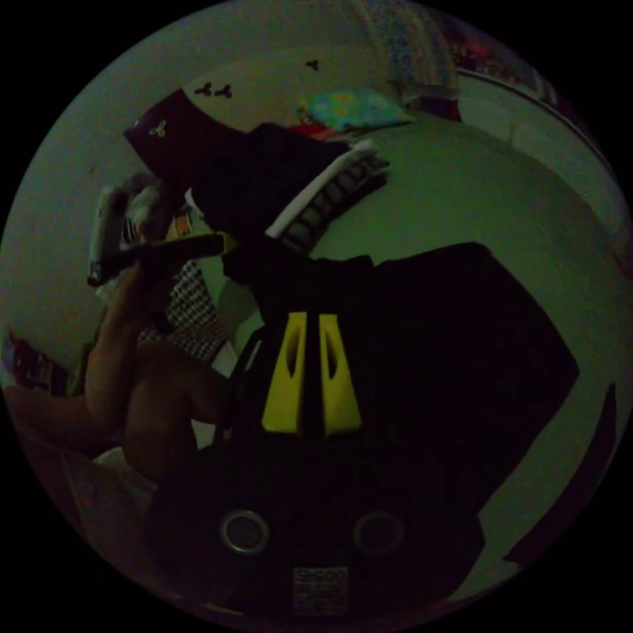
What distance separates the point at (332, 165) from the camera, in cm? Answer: Approx. 31.5 centimeters.
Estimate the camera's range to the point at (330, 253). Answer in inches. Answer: Approx. 14.4 inches.
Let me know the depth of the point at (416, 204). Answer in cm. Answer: Approx. 35.3 centimeters.
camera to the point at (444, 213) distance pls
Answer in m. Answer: Approx. 0.322 meters.
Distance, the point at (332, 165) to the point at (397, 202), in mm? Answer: Approx. 179 millimeters.
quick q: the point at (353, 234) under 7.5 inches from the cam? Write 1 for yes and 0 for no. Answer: 0
